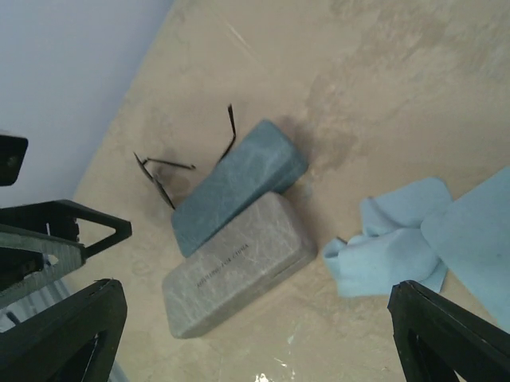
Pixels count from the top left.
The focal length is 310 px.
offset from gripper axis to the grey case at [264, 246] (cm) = 0.6 right, 8.8 down
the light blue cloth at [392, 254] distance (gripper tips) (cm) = 15.6
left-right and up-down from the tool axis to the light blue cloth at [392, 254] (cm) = 9.4 right, 6.5 down
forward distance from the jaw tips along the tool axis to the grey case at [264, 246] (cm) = 14.6
